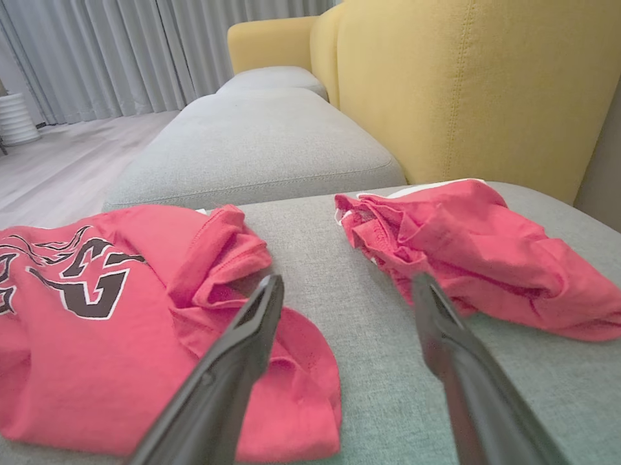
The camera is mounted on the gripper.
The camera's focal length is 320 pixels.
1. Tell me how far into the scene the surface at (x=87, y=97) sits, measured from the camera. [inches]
130.1
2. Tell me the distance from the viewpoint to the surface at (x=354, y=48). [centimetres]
107.1
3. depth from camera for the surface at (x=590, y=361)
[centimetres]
15.8
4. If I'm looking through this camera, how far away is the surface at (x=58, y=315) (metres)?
0.213
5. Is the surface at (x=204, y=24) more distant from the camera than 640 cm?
no
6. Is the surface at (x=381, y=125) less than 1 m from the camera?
yes
